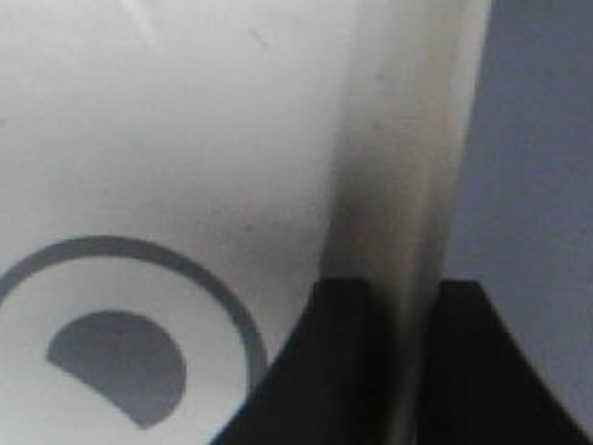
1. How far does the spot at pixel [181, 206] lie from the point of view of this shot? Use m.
0.103 metres
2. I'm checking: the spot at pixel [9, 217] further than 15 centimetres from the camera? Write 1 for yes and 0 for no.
0
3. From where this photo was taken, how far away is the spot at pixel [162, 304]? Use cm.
10.2 centimetres
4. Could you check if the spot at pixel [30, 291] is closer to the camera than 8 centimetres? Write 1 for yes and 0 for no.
0
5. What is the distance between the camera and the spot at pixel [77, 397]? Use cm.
10.3 centimetres
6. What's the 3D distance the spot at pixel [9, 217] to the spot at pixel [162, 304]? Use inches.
0.7 inches
